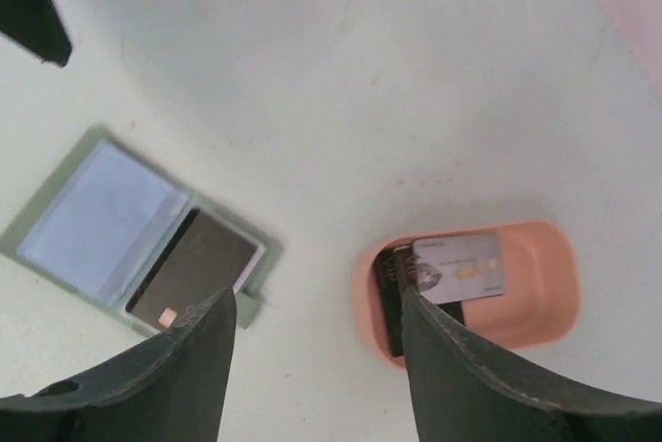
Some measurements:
### Do you know how wide the thin pale card is? Use inches.
2.1

### How far off is the thin pale card from whoever took this picture? Use inches.
14.8

